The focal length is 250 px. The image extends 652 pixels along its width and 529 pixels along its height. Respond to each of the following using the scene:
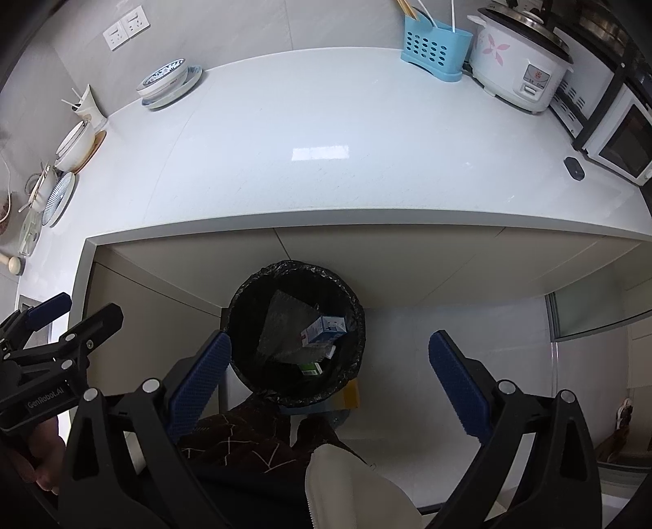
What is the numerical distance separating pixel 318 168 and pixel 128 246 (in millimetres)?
438

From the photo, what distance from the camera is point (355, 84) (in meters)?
0.399

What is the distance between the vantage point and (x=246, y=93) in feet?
1.353

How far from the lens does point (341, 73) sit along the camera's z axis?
1.382 ft

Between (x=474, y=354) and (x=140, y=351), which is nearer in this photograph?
(x=140, y=351)

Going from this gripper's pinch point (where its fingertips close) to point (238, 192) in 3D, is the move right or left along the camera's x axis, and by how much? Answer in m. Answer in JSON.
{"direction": "left", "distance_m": 0.127}

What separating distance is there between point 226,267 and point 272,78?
0.445m

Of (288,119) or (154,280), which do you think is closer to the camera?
(288,119)

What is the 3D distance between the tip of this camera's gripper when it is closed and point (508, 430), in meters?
0.097

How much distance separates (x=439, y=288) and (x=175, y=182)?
0.712 m

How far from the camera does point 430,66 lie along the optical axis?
1.321ft

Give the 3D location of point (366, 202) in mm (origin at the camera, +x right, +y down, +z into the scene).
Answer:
(42, -76, 297)

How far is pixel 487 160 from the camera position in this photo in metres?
0.319

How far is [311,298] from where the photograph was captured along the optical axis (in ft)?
1.992

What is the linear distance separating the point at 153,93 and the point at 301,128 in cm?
44.7

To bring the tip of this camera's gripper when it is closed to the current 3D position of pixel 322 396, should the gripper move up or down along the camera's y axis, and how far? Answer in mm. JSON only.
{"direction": "down", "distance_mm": 202}

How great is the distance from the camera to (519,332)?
0.987 metres

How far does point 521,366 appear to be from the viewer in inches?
36.47

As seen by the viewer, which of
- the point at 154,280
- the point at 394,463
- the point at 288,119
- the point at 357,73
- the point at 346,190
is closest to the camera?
the point at 346,190

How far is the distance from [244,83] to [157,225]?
0.379m

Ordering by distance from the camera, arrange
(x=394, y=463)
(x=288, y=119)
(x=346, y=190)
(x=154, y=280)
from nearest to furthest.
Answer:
1. (x=346, y=190)
2. (x=288, y=119)
3. (x=154, y=280)
4. (x=394, y=463)

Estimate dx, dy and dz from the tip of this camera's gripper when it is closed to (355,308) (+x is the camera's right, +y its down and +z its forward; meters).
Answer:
(0.042, 0.044, 0.337)

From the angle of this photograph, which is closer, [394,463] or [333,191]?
[333,191]

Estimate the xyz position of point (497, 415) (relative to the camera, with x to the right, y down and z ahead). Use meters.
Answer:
(0.052, 0.047, 0.056)

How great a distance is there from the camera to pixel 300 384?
0.503 metres

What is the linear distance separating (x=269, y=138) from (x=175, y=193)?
17.2cm

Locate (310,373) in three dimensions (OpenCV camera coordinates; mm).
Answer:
(-52, 256, 555)
